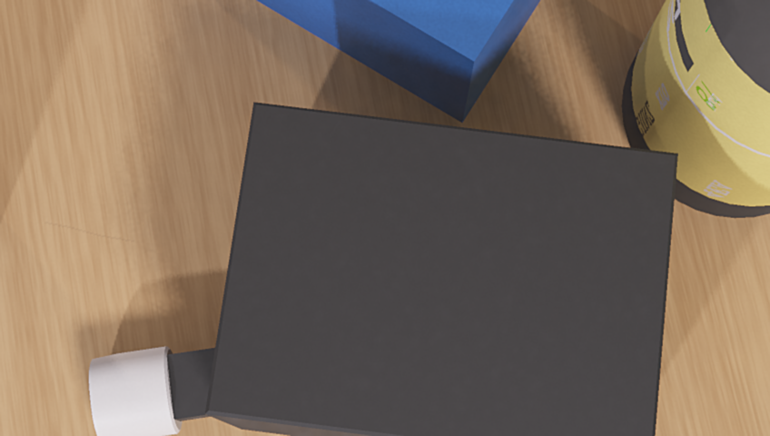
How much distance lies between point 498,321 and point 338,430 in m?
0.040

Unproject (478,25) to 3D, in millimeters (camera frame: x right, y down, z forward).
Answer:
(22, -45, 295)

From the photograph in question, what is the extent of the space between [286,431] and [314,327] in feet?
0.137

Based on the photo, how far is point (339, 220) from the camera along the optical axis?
10.58 inches

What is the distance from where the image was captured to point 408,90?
344mm

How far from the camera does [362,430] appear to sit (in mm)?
259

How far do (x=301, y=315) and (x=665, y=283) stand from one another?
7.7 centimetres

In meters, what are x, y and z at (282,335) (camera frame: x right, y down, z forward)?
(-0.021, 0.025, 0.264)

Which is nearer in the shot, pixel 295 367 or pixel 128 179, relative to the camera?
pixel 295 367

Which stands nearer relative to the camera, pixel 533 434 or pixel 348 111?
pixel 533 434

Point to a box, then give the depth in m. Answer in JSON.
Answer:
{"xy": [441, 282], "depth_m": 0.266}

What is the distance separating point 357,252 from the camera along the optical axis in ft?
0.877

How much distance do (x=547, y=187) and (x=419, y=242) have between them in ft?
0.098

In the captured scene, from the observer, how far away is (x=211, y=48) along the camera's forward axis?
1.139ft

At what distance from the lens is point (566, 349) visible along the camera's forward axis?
10.34 inches

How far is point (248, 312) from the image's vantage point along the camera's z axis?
0.868 feet

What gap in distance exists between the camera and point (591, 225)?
0.268 metres
